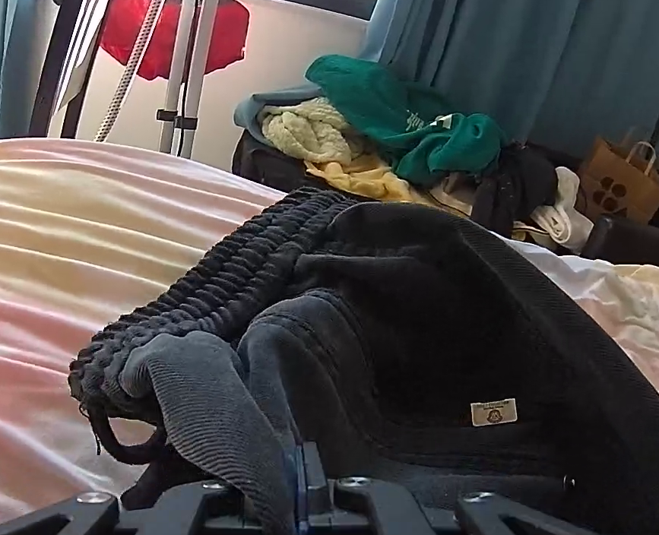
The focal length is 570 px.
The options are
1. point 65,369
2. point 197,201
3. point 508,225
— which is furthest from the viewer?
point 508,225

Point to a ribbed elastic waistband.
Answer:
(201, 287)

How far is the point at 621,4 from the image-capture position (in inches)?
65.30

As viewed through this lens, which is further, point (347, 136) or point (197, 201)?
point (347, 136)

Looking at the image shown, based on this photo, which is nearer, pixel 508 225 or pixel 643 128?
pixel 508 225

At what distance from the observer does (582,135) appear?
1897 mm

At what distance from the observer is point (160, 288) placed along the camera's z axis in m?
0.491

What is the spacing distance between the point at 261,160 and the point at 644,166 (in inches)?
50.84

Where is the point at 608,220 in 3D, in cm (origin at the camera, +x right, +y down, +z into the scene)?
(72.4, -13.2, 134.4)

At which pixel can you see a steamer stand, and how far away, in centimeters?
(195, 20), 116.2 centimeters

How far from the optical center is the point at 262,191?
2.360 feet

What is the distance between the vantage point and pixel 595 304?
75.7 cm

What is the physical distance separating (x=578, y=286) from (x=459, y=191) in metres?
0.778

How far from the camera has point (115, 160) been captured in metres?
0.644

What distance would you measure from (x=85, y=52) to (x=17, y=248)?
85.2 cm

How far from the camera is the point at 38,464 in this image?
29.5 cm

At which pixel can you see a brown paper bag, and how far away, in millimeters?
(623, 172), 1706 millimeters

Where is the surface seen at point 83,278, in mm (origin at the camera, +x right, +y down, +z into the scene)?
(-215, 7, 465)

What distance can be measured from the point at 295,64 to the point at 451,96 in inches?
20.58

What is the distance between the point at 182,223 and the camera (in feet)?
1.937
